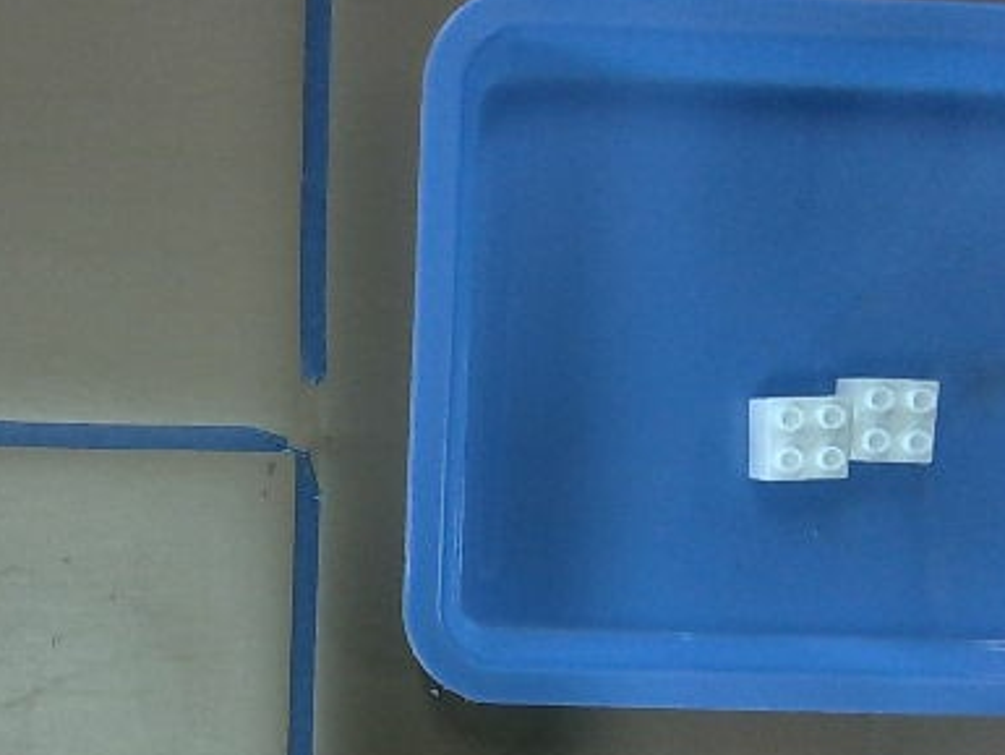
In reality, the block seen at (x=797, y=432) is 3.7 cm wide.
Along the camera's viewing axis, the block seen at (x=797, y=432) is 46.4 cm out.
